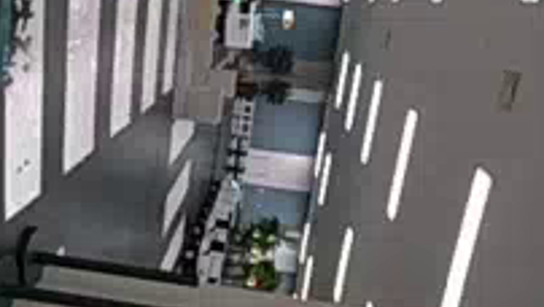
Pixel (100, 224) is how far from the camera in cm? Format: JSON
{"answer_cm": 427}
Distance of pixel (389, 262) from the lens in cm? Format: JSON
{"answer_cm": 662}
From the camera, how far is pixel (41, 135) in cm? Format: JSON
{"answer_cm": 287}
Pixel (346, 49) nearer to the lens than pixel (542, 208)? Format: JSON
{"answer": false}
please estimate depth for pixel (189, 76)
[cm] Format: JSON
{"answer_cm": 699}
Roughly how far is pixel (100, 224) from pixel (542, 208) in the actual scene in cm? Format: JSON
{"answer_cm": 291}
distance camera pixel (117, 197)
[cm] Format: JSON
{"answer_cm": 460}
